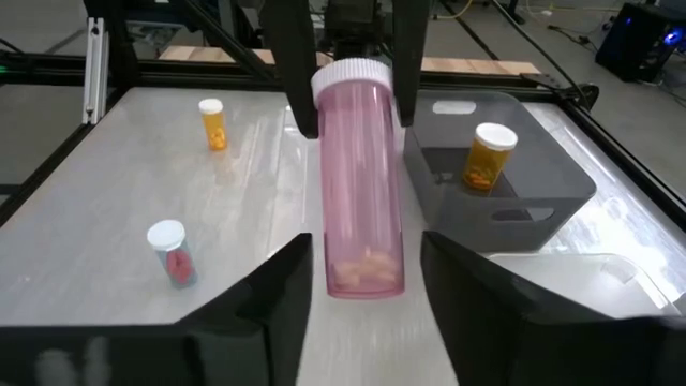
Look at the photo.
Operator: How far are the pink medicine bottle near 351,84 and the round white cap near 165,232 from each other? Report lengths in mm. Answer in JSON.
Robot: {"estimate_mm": 229}
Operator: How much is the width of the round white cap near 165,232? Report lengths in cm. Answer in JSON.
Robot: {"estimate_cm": 2.8}
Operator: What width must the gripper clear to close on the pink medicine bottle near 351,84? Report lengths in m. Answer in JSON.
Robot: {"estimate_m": 0.020}
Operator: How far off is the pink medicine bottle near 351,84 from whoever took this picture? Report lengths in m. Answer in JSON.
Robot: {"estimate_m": 0.093}
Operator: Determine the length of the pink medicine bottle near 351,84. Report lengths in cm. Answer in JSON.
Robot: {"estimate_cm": 6.3}
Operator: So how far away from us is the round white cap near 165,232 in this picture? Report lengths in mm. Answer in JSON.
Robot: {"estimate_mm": 266}
